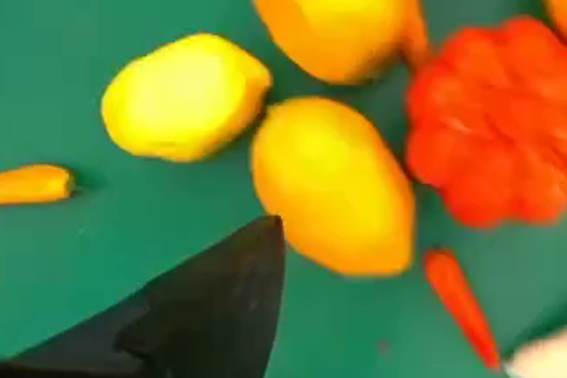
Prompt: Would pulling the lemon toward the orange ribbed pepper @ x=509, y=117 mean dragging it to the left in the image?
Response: no

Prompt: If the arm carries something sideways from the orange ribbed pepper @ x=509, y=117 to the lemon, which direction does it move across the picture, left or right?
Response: left

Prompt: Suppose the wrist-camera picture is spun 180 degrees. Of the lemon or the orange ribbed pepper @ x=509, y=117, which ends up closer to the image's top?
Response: the lemon

